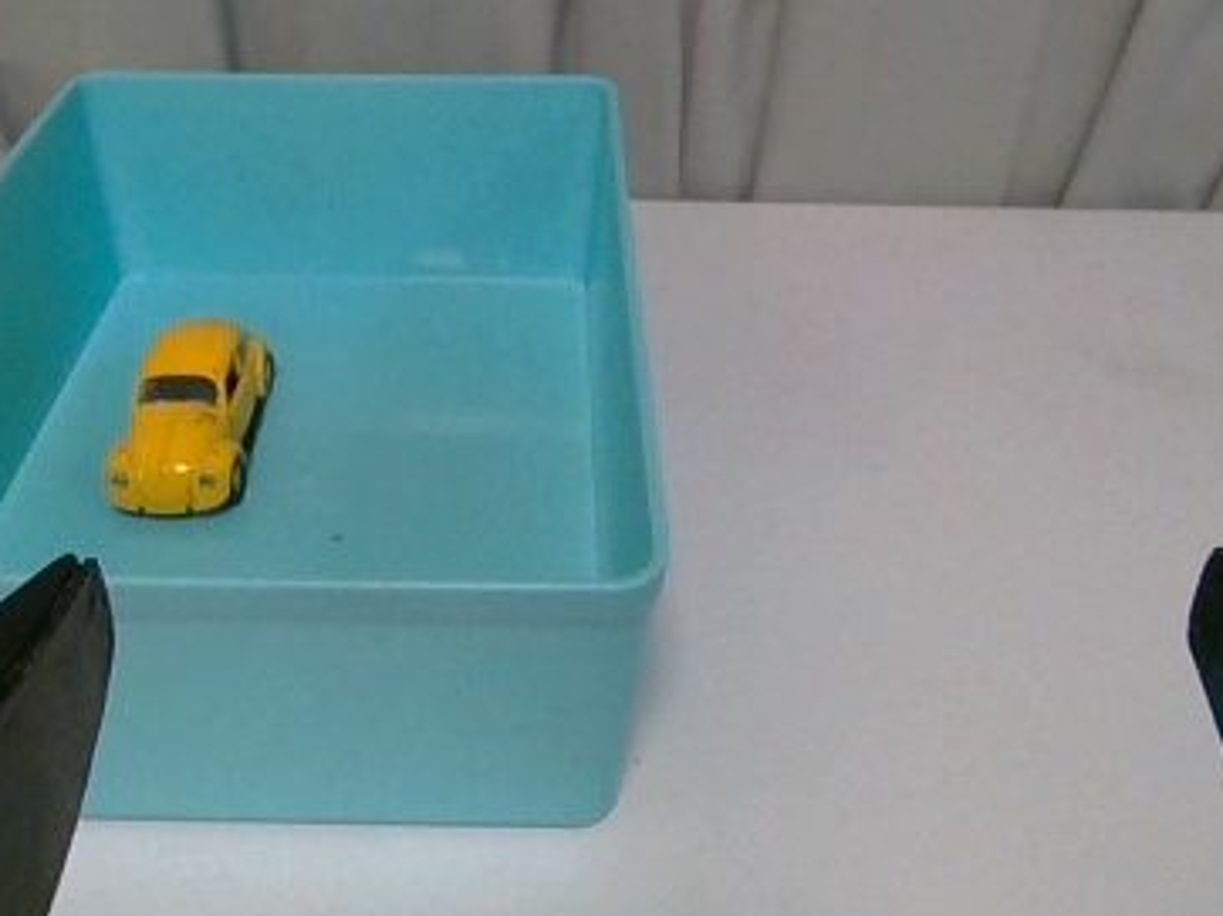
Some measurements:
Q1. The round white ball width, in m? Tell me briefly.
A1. I don't see any round white ball in this image.

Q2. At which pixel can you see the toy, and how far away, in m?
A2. column 190, row 417, 0.473 m

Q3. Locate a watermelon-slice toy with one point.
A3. I can't spot any watermelon-slice toy.

